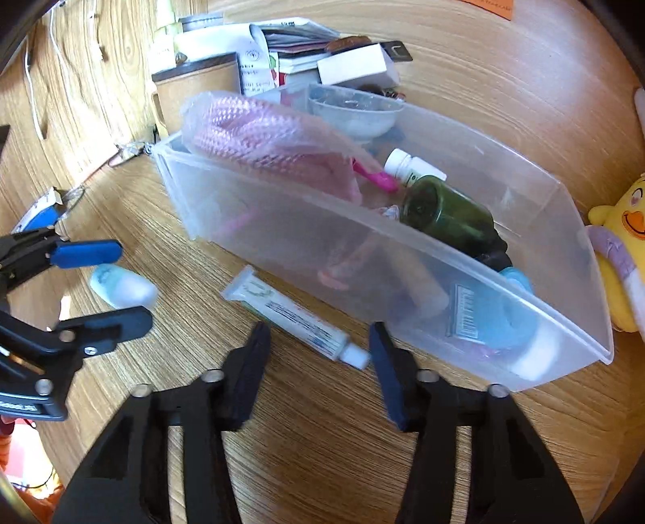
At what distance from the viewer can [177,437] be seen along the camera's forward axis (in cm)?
9.0

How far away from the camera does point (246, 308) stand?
0.452 ft

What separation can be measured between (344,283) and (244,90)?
0.837 ft

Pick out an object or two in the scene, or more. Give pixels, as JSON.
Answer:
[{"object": "clear bin", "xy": [476, 258]}]

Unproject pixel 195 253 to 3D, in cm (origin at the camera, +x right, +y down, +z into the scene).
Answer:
(-8.6, -1.0, 16.1)

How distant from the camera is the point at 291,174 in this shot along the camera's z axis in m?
0.076

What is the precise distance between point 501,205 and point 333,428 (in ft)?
0.716

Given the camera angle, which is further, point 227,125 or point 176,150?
point 176,150

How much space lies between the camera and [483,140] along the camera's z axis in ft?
0.476

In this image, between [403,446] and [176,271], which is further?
[176,271]

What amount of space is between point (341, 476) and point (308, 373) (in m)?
0.057

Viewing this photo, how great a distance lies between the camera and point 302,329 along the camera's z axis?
12.0cm

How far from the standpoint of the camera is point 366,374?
0.117m

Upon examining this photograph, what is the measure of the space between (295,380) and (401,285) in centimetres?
6.9

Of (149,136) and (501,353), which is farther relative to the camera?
(149,136)

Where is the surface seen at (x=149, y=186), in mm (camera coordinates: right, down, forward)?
(-181, -87, 214)

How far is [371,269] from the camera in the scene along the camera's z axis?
94 mm

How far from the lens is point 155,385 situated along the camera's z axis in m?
0.105
